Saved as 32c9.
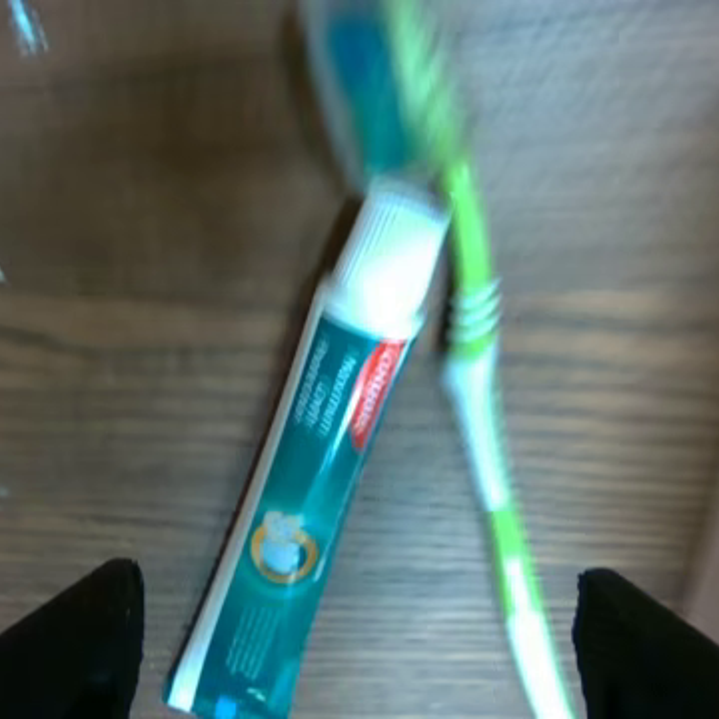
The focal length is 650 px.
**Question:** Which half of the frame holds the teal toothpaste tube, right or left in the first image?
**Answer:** left

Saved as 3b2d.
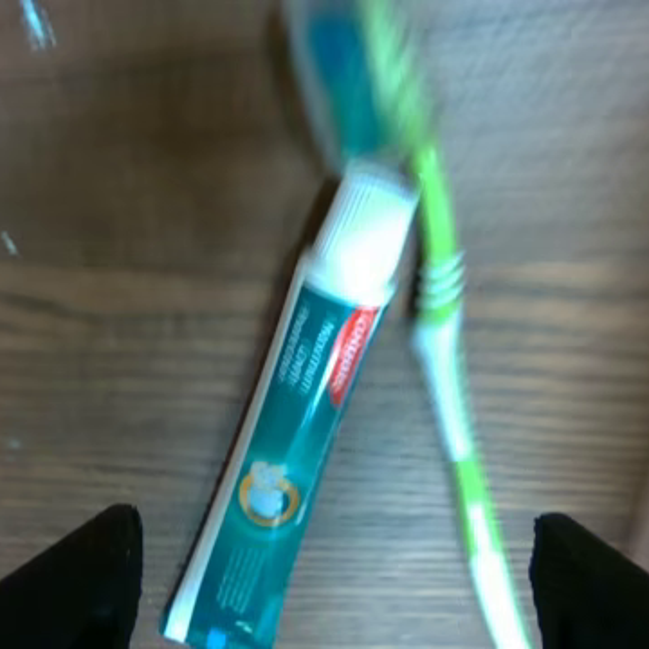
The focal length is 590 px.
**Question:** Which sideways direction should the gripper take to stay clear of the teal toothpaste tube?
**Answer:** right

